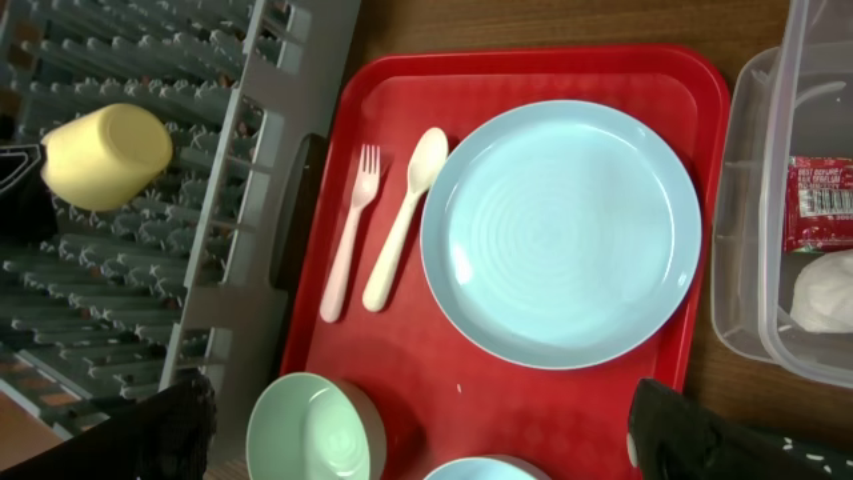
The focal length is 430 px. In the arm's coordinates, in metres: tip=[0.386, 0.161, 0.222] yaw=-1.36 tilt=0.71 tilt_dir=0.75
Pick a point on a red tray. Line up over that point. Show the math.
Red tray: at (467, 406)
Going straight down, the gripper lands at: (554, 340)
Gap right in the picture ≈ -0.066 m
Gap up in the picture ≈ -0.049 m
Picture right, in the arm's axes = (cos(yaw), sin(yaw)) = (cos(-1.36), sin(-1.36)) = (0.209, -0.978)
Picture up, in the arm's axes = (-sin(yaw), cos(yaw)) = (0.978, 0.209)
Move = gap right × picture right + gap up × picture up = -0.066 × (0.209, -0.978) + (-0.049) × (0.978, 0.209) = (-0.062, 0.054) m
New position = tip + move = (0.386, 0.161) + (-0.062, 0.054) = (0.324, 0.215) m
Length of the move = √((-0.062)² + 0.054²) = 0.082 m
Lined up before the move (within 0.02 m)? 0.082 ≥ 0.02, so no
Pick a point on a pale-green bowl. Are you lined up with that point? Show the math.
Pale-green bowl: at (315, 439)
Going straight down, the gripper lands at: (554, 340)
Gap right in the picture ≈ -0.201 m
Gap up in the picture ≈ -0.089 m
Picture right, in the arm's axes = (cos(yaw), sin(yaw)) = (cos(-1.36), sin(-1.36)) = (0.209, -0.978)
Picture up, in the arm's axes = (-sin(yaw), cos(yaw)) = (0.978, 0.209)
Move = gap right × picture right + gap up × picture up = -0.201 × (0.209, -0.978) + (-0.089) × (0.978, 0.209) = (-0.129, 0.178) m
New position = tip + move = (0.386, 0.161) + (-0.129, 0.178) = (0.257, 0.339) m
Length of the move = √((-0.129)² + 0.178²) = 0.220 m
Lined up (within 0.02 m)? 0.220 ≥ 0.02, so no
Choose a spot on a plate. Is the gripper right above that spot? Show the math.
Plate: at (561, 224)
Going straight down, the gripper lands at: (554, 340)
Gap right in the picture ≈ 0.008 m
Gap up in the picture ≈ 0.079 m
Picture right, in the arm's axes = (cos(yaw), sin(yaw)) = (cos(-1.36), sin(-1.36)) = (0.209, -0.978)
Picture up, in the arm's axes = (-sin(yaw), cos(yaw)) = (0.978, 0.209)
Move = gap right × picture right + gap up × picture up = 0.008 × (0.209, -0.978) + 0.079 × (0.978, 0.209) = (0.079, 0.009) m
New position = tip + move = (0.386, 0.161) + (0.079, 0.009) = (0.465, 0.170) m
Length of the move = √(0.079² + 0.009²) = 0.080 m
Lined up (within 0.02 m)? 0.080 ≥ 0.02, so no
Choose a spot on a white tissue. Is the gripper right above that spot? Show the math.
White tissue: at (821, 308)
Going straight down, the gripper lands at: (554, 340)
Gap right in the picture ≈ 0.136 m
Gap up in the picture ≈ 0.021 m
Picture right, in the arm's axes = (cos(yaw), sin(yaw)) = (cos(-1.36), sin(-1.36)) = (0.209, -0.978)
Picture up, in the arm's axes = (-sin(yaw), cos(yaw)) = (0.978, 0.209)
Move = gap right × picture right + gap up × picture up = 0.136 × (0.209, -0.978) + 0.021 × (0.978, 0.209) = (0.049, -0.129) m
New position = tip + move = (0.386, 0.161) + (0.049, -0.129) = (0.435, 0.032) m
Length of the move = √(0.049² + (-0.129)²) = 0.138 m
Lined up (within 0.02 m)? 0.138 ≥ 0.02, so no
